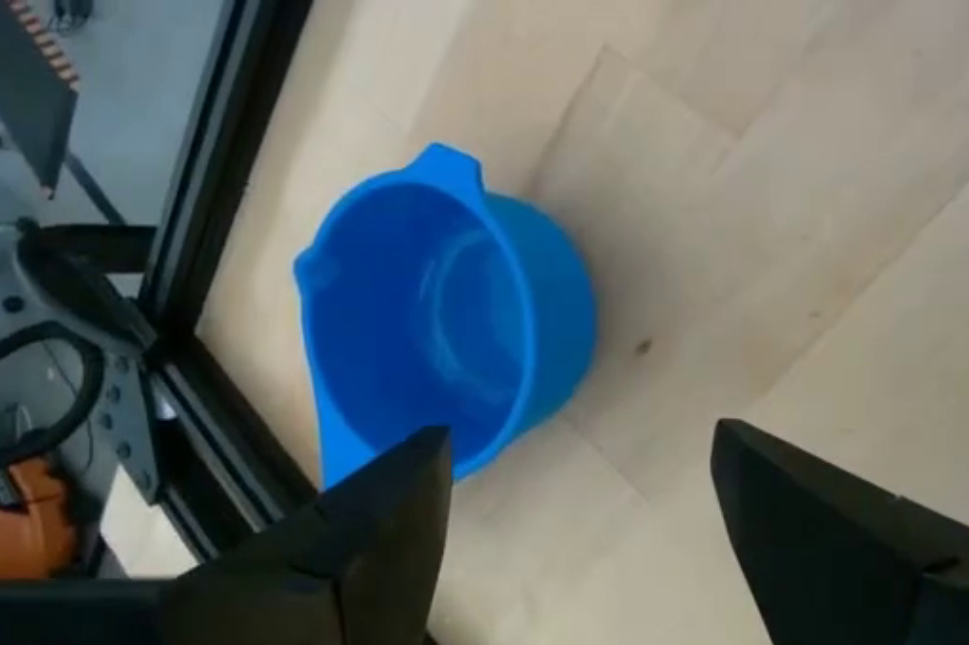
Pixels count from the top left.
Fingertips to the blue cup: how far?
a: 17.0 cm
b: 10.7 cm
b
